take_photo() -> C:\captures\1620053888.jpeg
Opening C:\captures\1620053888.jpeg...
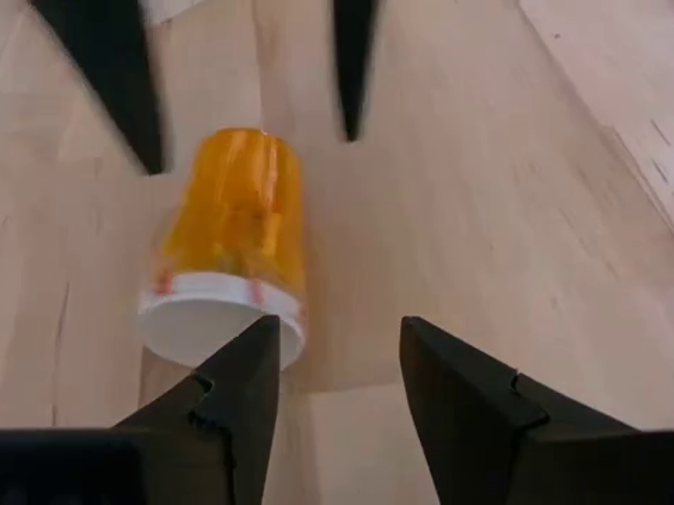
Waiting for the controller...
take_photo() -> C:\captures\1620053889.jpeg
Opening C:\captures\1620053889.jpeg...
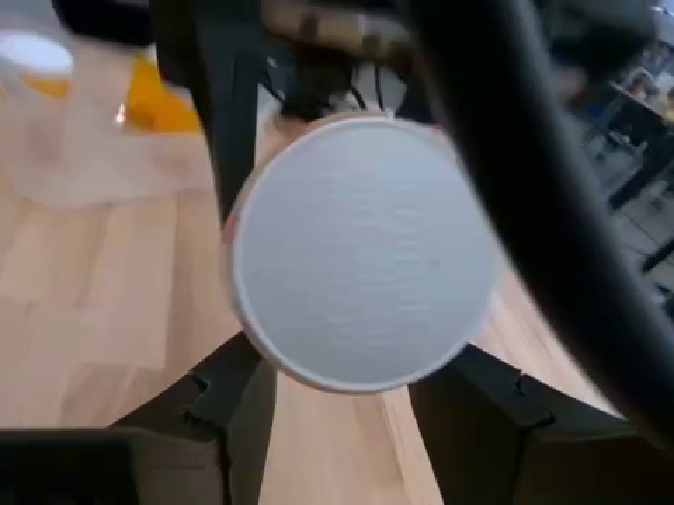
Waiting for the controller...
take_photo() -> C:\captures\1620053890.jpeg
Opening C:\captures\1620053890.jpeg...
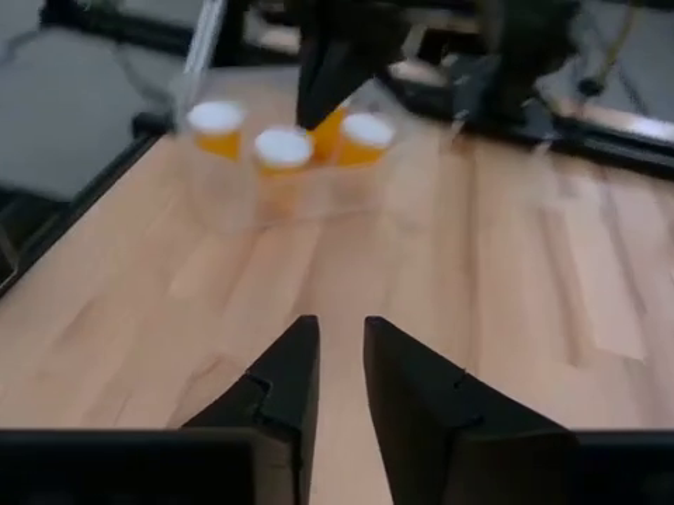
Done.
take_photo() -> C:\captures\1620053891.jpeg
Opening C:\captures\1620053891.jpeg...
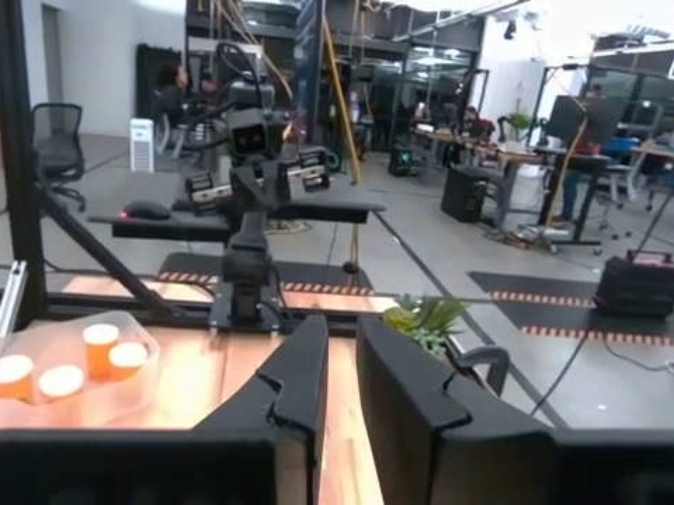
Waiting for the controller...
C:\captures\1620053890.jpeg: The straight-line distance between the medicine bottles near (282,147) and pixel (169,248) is 0.122 meters.
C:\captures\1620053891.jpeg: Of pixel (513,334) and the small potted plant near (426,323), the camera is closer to the small potted plant near (426,323).
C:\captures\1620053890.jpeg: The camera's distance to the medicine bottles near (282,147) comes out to 0.358 meters.
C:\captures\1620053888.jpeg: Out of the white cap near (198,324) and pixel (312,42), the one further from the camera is pixel (312,42).
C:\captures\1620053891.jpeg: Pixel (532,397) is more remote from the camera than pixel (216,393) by 1.636 meters.
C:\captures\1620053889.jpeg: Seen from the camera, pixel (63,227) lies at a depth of 0.272 meters.
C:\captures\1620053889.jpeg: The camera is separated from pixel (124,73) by 0.382 meters.
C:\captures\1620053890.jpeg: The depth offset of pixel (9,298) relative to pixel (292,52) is -0.335 meters.
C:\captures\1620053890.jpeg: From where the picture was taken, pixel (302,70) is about 0.286 meters away.
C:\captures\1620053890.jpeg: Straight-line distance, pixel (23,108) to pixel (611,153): 0.691 meters.
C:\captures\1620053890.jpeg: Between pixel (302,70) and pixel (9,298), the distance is 0.250 meters.
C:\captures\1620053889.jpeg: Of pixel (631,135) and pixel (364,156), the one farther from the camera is pixel (631,135).
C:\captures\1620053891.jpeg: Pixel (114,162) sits 4.927 meters from the camera.
